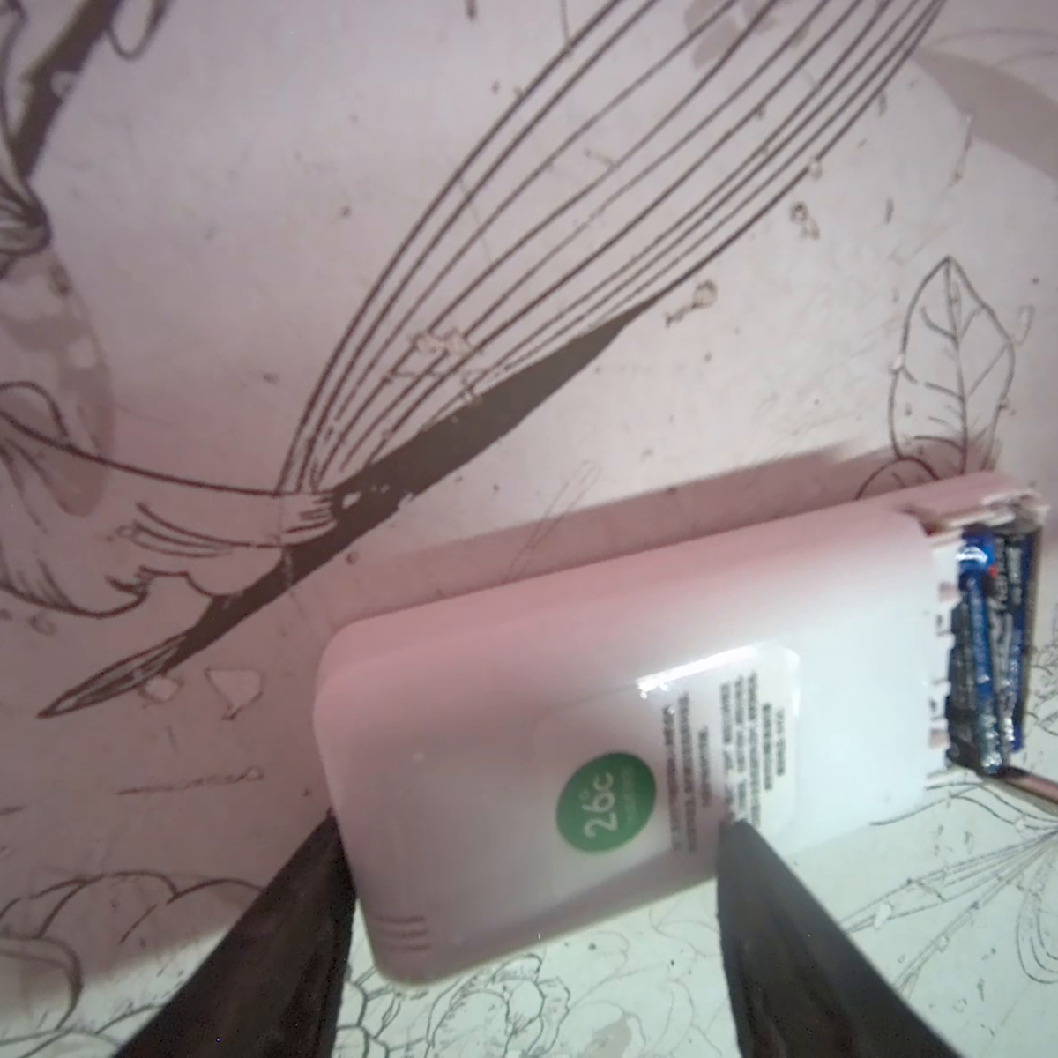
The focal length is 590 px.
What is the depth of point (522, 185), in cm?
8.3
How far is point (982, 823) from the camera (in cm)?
14.1
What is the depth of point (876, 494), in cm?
11.2
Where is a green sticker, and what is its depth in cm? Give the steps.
Position in the image: (605, 806)
Edge pixels: (567, 841), (645, 764)
Apparent size = sqrt((645 - 567)^2 + (841 - 764)^2) = 110 px
Physical size: about 1.5 cm
Depth = focal length * physical size / apparent size = 590 * 1.5 / 110 = 8.0 cm
